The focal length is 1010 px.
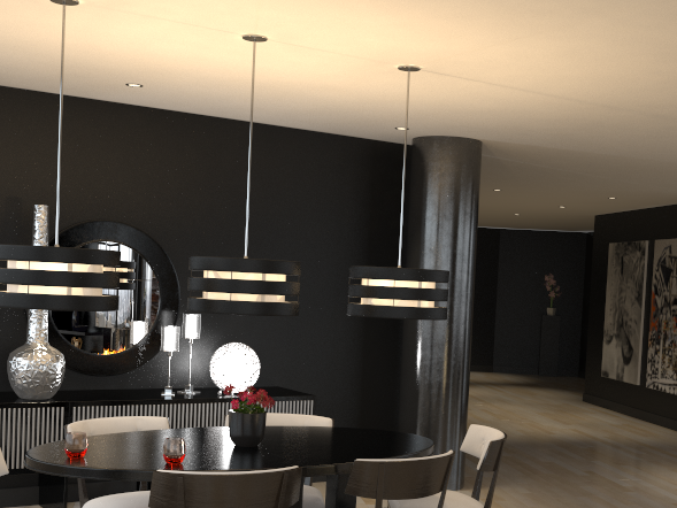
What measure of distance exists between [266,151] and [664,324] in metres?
6.60

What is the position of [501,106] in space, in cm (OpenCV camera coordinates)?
(102, -92, 640)

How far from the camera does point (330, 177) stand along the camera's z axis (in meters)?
7.99

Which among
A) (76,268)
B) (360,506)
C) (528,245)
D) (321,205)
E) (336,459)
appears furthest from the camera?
(528,245)

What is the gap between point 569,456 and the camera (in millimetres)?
9611

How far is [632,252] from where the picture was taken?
13276mm

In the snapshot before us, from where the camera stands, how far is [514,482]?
8.22 m

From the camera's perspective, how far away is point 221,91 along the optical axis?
648 cm

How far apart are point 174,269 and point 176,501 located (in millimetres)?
3405

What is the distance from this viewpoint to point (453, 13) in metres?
4.32

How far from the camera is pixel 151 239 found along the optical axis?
7.22 meters

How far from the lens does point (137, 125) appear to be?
7.20m

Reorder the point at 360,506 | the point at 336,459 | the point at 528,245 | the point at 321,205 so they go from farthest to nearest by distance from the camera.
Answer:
the point at 528,245 > the point at 321,205 > the point at 360,506 > the point at 336,459

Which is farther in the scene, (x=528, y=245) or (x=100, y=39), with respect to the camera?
(x=528, y=245)

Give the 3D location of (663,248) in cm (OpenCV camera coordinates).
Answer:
(403, -7, 1240)

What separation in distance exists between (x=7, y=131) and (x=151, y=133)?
962 mm

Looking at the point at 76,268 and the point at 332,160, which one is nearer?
the point at 76,268

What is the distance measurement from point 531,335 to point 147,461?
15251mm

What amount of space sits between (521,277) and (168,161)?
12661mm

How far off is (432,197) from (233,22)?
3.36 metres

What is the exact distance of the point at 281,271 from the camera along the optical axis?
476 centimetres

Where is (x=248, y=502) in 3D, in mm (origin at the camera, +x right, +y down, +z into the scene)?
(-366, 1014, 4099)

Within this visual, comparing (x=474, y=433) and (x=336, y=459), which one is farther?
(x=474, y=433)
